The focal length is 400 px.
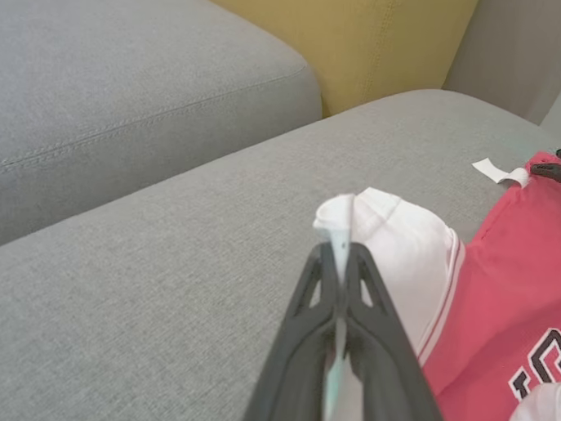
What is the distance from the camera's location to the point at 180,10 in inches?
26.12

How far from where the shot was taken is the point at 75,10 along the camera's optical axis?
1.869 feet

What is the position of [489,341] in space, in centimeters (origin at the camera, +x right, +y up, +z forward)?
(12.6, -7.9, 22.3)

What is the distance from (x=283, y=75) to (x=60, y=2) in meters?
0.313

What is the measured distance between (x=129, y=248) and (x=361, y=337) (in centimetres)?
22.1

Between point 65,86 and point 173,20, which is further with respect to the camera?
point 173,20

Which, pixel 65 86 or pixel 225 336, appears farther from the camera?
pixel 65 86

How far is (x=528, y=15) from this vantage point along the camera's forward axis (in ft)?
2.223

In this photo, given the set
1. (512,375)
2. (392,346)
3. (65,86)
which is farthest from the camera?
(65,86)

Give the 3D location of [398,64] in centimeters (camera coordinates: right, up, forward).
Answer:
(20.6, 25.4, 68.1)

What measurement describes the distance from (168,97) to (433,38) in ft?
1.624

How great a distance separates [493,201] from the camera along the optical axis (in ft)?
1.112

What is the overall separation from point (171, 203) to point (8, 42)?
336mm

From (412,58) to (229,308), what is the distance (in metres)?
0.632

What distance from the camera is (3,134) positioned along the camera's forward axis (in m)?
0.390

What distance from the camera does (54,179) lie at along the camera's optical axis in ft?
1.316

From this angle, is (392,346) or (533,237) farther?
(533,237)

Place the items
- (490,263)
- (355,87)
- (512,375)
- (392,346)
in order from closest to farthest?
(392,346), (512,375), (490,263), (355,87)

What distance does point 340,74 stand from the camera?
661 millimetres

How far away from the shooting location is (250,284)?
0.800 ft

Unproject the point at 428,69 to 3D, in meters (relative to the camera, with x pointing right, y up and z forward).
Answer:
(0.290, 0.277, 0.759)

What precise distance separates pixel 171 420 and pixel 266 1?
68.5 cm

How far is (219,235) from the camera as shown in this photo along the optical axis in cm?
27.7
